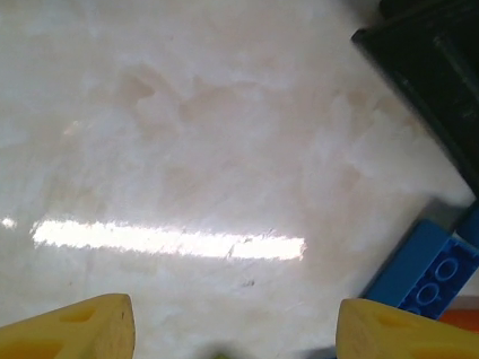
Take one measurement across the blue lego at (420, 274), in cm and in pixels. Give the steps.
Actual size ~ 3.7 cm
Edge pixels: (394, 255), (452, 299)
Size in pixels = sqrt((452 - 394)**2 + (299 - 255)**2) = 73 px
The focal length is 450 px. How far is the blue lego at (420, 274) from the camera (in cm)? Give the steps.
Distance = focal length * actual size / size in pixels = 450 * 3.7 / 73 = 22.8 cm
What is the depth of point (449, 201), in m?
0.24
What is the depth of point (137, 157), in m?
0.18
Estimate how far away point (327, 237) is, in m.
0.22
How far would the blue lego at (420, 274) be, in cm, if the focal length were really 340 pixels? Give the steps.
Distance = focal length * actual size / size in pixels = 340 * 3.7 / 73 = 17.2 cm
